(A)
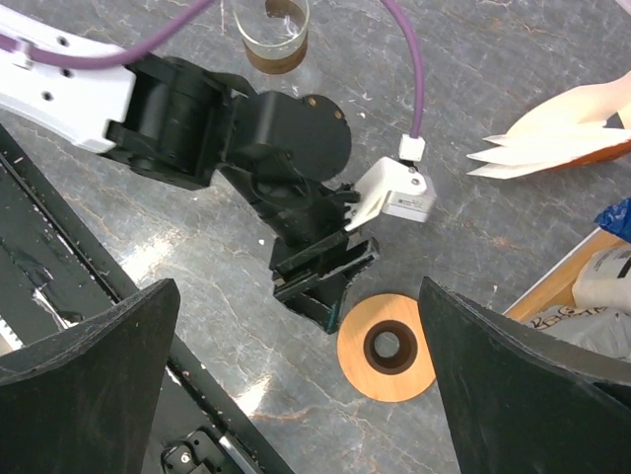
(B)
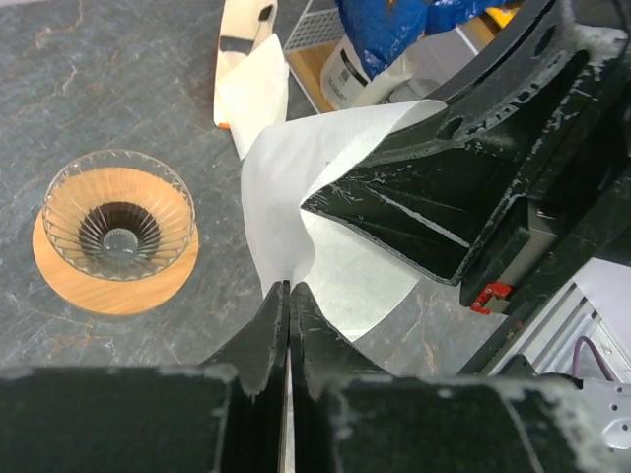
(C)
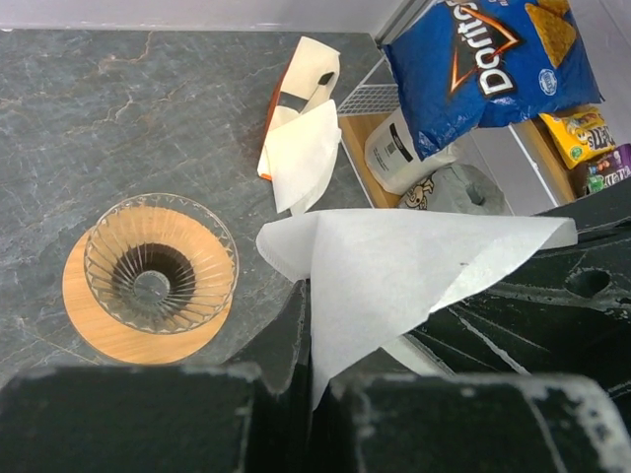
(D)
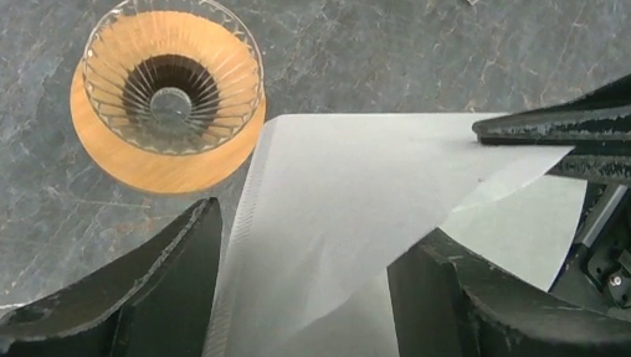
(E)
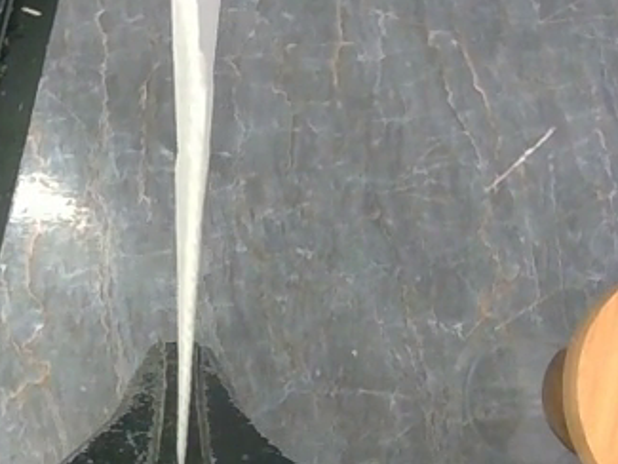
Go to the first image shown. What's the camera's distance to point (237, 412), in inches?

roughly 19.8 inches

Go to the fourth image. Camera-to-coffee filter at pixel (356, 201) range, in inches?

roughly 5.5 inches

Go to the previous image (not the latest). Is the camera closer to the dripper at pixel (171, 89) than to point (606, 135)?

nope

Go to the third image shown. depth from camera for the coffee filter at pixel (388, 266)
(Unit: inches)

roughly 4.3 inches

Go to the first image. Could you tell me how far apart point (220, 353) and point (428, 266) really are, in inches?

roughly 10.7 inches

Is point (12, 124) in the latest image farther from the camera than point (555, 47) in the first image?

nope

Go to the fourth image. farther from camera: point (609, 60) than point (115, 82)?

yep

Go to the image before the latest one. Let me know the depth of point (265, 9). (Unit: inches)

roughly 20.6 inches

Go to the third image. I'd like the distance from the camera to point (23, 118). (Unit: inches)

roughly 18.0 inches

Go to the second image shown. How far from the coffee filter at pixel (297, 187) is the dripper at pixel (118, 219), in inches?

roughly 9.1 inches

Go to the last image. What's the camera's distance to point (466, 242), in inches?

roughly 21.2 inches

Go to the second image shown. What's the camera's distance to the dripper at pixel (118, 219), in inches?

roughly 13.2 inches

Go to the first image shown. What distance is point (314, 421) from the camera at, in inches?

roughly 19.7 inches

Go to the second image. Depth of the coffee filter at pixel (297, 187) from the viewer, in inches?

roughly 6.3 inches

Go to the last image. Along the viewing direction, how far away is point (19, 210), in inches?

roughly 18.4 inches

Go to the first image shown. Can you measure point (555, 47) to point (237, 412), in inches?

roughly 23.9 inches

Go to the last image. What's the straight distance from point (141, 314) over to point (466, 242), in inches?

roughly 8.3 inches

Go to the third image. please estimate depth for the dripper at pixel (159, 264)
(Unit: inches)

roughly 12.9 inches

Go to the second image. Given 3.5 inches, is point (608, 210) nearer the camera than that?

nope

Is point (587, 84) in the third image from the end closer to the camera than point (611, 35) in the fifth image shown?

yep

